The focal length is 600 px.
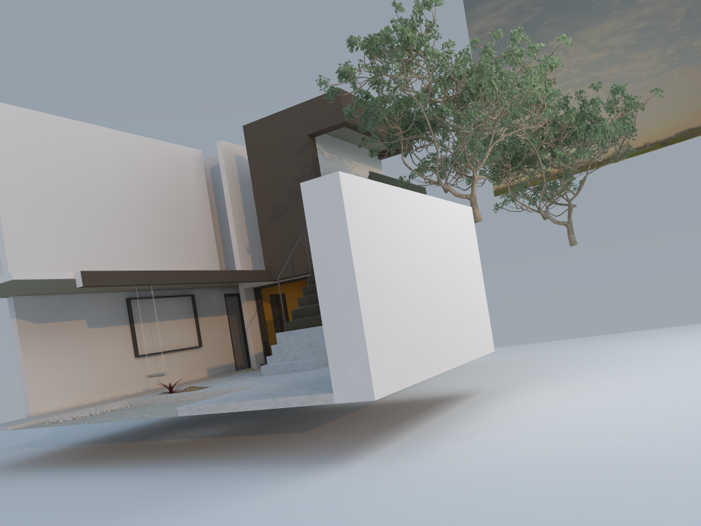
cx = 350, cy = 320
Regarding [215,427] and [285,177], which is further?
[285,177]

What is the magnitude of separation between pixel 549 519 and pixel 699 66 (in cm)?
1962

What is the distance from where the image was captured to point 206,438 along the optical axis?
9608mm

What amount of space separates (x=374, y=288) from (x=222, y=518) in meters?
2.77

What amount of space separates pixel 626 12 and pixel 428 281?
1762 centimetres

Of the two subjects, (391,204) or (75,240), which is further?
(75,240)

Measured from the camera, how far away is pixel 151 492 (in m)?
6.48

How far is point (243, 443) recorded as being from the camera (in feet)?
28.3

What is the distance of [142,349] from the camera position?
43.2 feet

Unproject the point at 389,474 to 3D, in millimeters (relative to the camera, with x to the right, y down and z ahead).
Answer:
(362, 1443, 5663)

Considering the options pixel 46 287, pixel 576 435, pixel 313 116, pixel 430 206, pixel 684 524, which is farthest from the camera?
pixel 313 116

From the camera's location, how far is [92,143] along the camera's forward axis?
12.8 meters

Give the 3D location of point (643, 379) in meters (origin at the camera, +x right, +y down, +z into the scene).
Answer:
(4.18, 0.85, 8.64)

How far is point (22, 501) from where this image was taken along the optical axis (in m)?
7.07

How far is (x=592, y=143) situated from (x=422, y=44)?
27.5ft

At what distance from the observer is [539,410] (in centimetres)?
758

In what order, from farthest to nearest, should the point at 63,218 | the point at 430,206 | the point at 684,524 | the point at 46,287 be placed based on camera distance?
1. the point at 63,218
2. the point at 46,287
3. the point at 430,206
4. the point at 684,524

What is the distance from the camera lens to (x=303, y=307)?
1214 centimetres

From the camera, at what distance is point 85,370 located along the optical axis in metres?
11.9

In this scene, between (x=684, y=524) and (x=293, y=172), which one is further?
(x=293, y=172)

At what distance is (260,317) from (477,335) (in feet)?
25.0

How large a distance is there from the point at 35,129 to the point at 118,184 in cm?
199

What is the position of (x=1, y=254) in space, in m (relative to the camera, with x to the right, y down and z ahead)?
(-6.31, -1.19, 10.93)
